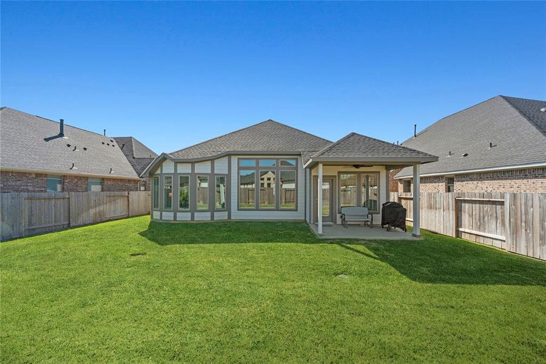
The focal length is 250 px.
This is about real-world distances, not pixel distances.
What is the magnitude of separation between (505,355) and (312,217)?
364 inches

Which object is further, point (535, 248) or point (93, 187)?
point (93, 187)

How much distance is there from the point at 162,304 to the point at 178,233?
607cm

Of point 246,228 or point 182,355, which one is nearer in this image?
point 182,355

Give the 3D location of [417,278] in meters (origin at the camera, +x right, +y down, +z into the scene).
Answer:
(3.12, 2.07, 5.39)

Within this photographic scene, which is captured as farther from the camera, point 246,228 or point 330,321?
point 246,228

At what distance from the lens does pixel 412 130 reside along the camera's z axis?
72.0 feet

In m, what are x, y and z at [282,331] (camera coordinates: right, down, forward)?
(0.13, 2.05, 3.43)

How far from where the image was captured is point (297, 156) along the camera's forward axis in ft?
44.0

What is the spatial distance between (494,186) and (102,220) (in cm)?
1937

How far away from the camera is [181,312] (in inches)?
154

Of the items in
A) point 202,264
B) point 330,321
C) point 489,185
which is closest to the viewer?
point 330,321

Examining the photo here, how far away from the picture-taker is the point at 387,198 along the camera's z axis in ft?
39.2

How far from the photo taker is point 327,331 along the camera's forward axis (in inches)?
134

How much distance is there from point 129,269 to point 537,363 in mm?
7097

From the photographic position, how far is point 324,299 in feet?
14.3

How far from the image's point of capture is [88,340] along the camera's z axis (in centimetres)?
324

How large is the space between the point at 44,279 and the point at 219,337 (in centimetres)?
464

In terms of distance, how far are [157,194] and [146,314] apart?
1072 cm

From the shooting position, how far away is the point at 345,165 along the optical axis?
456 inches

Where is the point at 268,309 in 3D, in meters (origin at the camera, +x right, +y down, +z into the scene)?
(-0.07, 2.05, 4.02)

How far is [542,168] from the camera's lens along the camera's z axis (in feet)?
27.6

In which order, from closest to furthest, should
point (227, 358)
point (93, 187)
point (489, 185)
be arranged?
point (227, 358) < point (489, 185) < point (93, 187)
